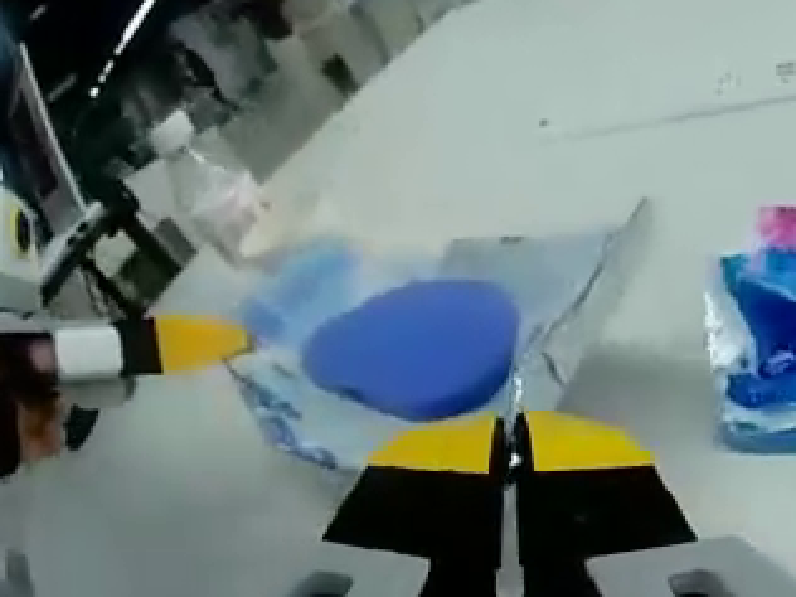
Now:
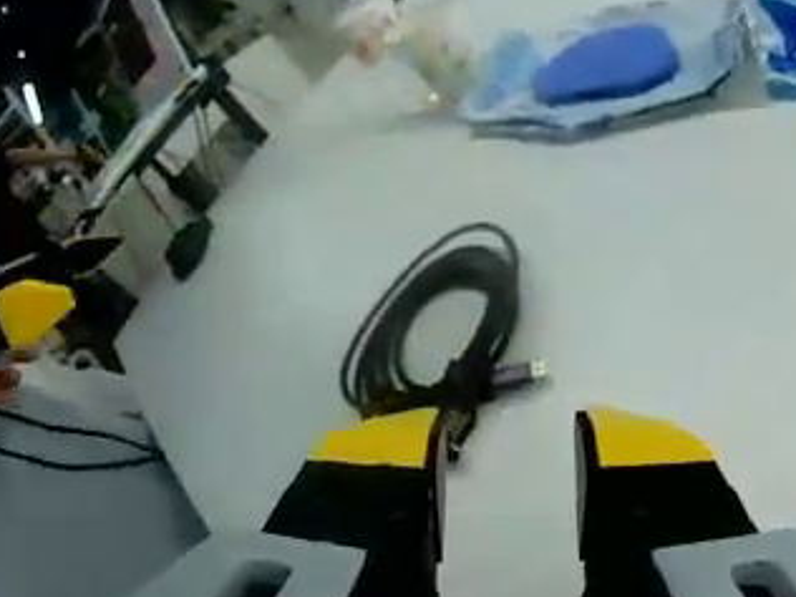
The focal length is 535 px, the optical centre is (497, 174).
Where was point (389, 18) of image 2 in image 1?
[252, 211]
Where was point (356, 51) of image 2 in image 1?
[217, 248]
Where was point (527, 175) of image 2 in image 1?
hidden
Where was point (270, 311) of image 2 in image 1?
[135, 540]
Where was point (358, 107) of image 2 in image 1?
[249, 279]
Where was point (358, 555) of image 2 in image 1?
on the gripper
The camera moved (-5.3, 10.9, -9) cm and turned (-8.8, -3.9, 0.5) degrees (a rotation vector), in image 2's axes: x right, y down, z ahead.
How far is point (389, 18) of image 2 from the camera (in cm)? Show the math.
Same point in image 1: (252, 211)
Lens distortion: too large to triangulate
Depth by eye ≈ 44.7 cm
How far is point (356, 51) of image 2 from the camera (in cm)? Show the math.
Same point in image 1: (217, 248)
Lens distortion: too large to triangulate
Depth by eye ≈ 45.4 cm
